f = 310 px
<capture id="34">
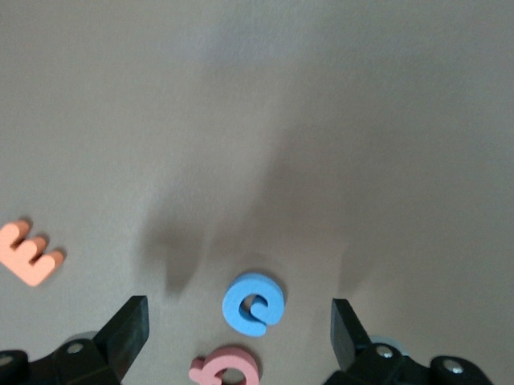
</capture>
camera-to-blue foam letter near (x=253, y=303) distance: 6 inches
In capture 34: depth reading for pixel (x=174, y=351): 7 inches
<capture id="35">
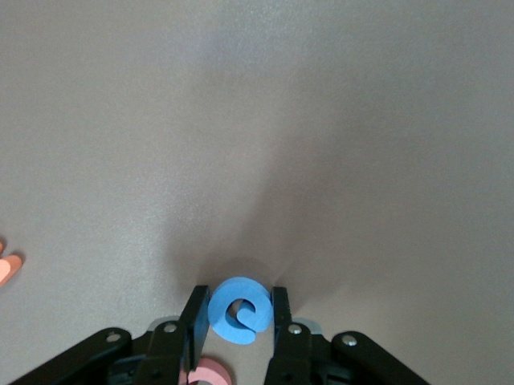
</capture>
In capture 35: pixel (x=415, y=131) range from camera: 6 inches
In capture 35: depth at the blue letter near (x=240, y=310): 6 inches
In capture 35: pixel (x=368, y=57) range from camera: 6 inches
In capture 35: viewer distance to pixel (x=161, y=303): 6 inches
